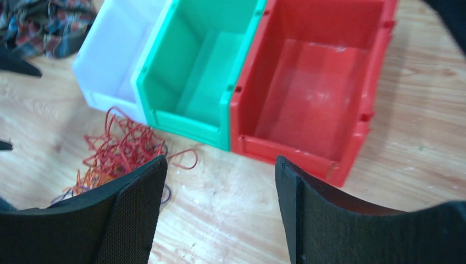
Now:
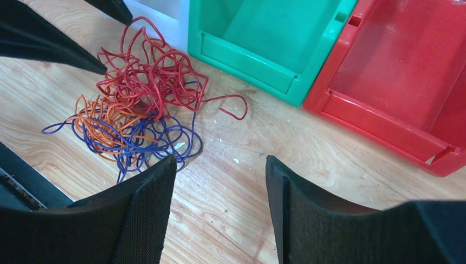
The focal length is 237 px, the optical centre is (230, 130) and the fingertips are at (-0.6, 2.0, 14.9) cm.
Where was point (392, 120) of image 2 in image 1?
[290, 149]
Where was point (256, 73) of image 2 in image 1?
[195, 132]
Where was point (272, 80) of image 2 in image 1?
[206, 135]
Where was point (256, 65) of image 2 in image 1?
[192, 126]
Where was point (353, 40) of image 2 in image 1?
[240, 101]
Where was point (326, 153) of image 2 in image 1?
[263, 184]
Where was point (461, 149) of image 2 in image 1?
[339, 163]
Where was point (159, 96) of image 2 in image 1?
[129, 162]
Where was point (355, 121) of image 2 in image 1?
[268, 155]
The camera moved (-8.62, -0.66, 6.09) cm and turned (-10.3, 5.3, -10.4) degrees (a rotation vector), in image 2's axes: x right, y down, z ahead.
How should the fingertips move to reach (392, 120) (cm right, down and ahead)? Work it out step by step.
In image 1: (290, 149)
Lens distortion: small
With the camera's turn undone = (290, 149) rotated by (10.3, -5.3, 10.4) degrees = (267, 115)
Parallax in x = 267 − 392 = -125 px
Pixels from centre = 267 − 230 = 37 px
Depth = (focal length × move right − pixels from centre × move ahead) / parallax = (237 × (-8.62) − 37 × 6.09) / (-125) = (-2042.94 − 225.33) / (-125) = -2268.27 / (-125) = 18.1 cm
Right of the camera = (x − centre x) × depth / focal length = (392 − 230) × 18.1 / 237 = 12.4 cm
Down from the camera = (y − centre y) × depth / focal length = (120 − 130) × 18.1 / 237 = -0.8 cm
From the fingertips = (right, down, depth) − fingertips = (12.4, -0.8, 18.1) − (-0.6, 2.0, 14.9) = (13.0, -2.8, 3.2) cm
If I closed now, would that point be between the fingertips? no
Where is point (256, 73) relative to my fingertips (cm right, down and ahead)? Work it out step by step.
In image 1: (195, 132)
Lens distortion: small
With the camera's turn undone = (195, 132) rotated by (10.3, -5.3, 10.4) degrees = (176, 80)
Parallax in x = 176 − 256 = -80 px
Pixels from centre = 176 − 230 = -54 px
Depth = (focal length × move right − pixels from centre × move ahead) / parallax = (237 × (-8.62) − (-54) × 6.09) / (-80) = (-2042.94 − (-328.86)) / (-80) = -1714.08 / (-80) = 21.4 cm
Right of the camera = (x − centre x) × depth / focal length = (256 − 230) × 21.4 / 237 = 2.3 cm
Down from the camera = (y − centre y) × depth / focal length = (73 − 130) × 21.4 / 237 = -5.1 cm
From the fingertips = (right, down, depth) − fingertips = (2.3, -5.1, 21.4) − (-0.6, 2.0, 14.9) = (2.9, -7.1, 6.5) cm
If I closed now, would that point be between the fingertips? no
